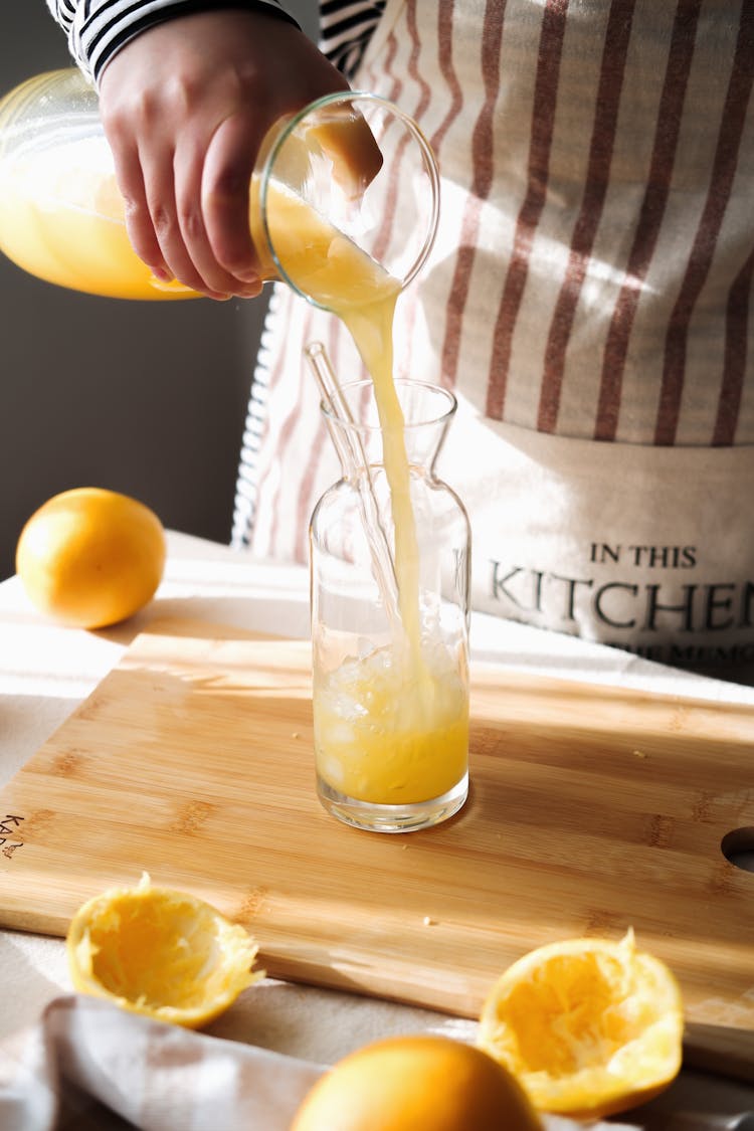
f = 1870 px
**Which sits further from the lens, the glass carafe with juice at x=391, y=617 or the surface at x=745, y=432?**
The surface at x=745, y=432.

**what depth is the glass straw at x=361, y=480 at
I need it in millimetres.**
~845 millimetres.

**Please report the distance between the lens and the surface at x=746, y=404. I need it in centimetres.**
~102.3 centimetres.

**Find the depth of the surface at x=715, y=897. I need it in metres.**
~0.819 metres.

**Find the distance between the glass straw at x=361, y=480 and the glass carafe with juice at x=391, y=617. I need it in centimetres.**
~6.5 centimetres.

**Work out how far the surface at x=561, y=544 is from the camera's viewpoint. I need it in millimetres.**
~1066 millimetres.

